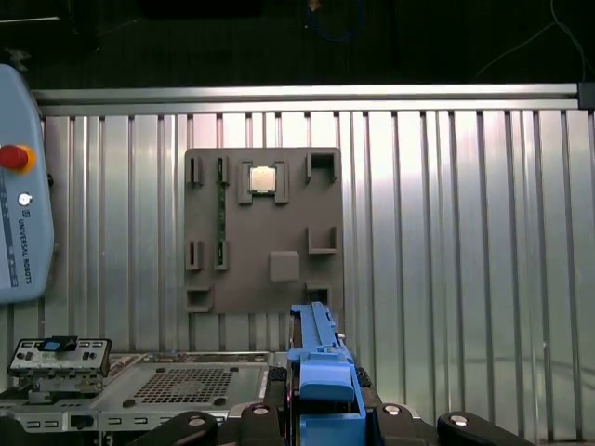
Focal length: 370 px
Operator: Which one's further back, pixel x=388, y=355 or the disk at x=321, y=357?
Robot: Pixel x=388, y=355.
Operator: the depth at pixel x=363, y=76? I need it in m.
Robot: 1.318 m or so.
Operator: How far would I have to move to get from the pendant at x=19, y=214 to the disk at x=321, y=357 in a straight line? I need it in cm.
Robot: Somewhere around 47.6 cm.
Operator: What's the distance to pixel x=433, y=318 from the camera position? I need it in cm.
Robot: 49.1 cm from the camera.
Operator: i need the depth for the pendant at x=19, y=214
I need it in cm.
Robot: About 44.7 cm from the camera.
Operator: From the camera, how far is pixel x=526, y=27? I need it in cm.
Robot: Close to 135.2 cm.
